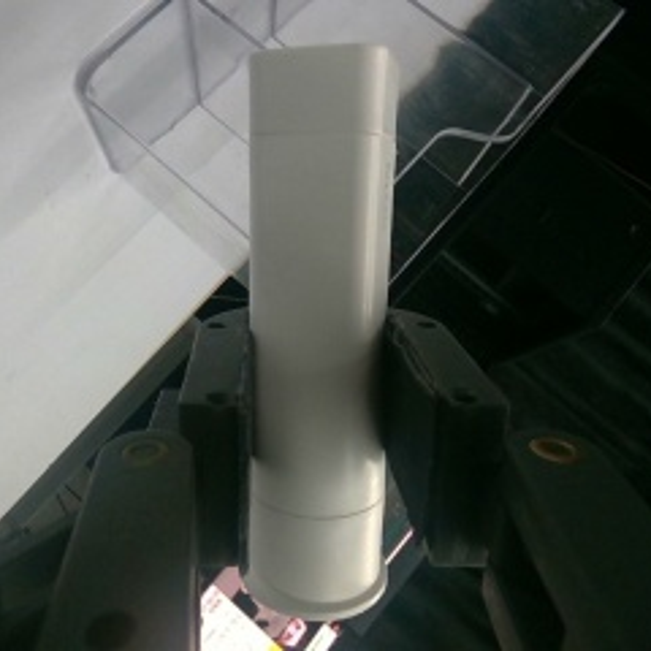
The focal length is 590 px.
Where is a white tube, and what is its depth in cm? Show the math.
Pixel: (324, 88)
Edge pixels: (253, 332), (378, 333)
Size in the image = √((378 − 253)² + (333 − 332)²) = 125 px
Physical size ≈ 1.7 cm
Distance from the camera = focal length × physical size ÷ size in the image = 590 × 1.7 ÷ 125 = 8.0 cm
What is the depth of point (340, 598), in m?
0.086
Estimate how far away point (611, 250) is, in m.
2.067
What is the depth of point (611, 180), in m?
2.034
